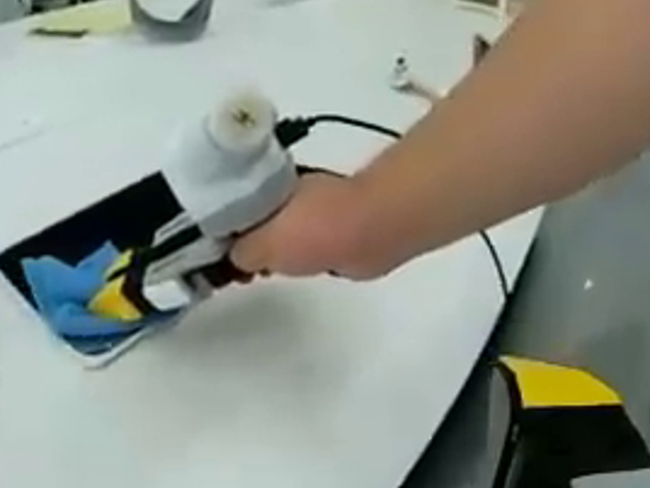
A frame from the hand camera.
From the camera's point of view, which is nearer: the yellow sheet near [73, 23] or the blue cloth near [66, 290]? The blue cloth.
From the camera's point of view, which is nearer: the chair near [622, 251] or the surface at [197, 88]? The chair near [622, 251].
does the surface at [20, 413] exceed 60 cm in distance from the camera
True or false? False.
